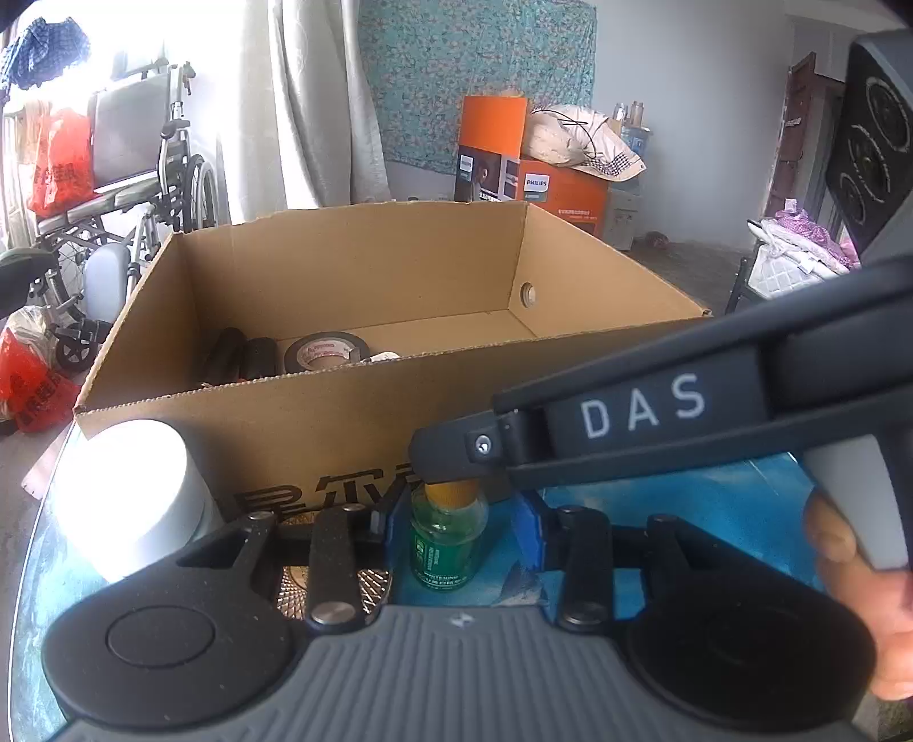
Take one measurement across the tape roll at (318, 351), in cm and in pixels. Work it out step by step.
Actual size ~ 6.5 cm
Edges: (284, 358), (365, 342)
Size in pixels = sqrt((365 - 284)**2 + (358 - 342)**2) = 83 px
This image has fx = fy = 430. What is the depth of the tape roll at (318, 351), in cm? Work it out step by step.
Distance from the camera = focal length * actual size / size in pixels = 430 * 6.5 / 83 = 33.7 cm
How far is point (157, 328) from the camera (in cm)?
20.3
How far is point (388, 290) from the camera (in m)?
0.365
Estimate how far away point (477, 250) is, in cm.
37.9
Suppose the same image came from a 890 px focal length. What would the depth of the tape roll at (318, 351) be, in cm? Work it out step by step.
Distance from the camera = focal length * actual size / size in pixels = 890 * 6.5 / 83 = 69.7 cm
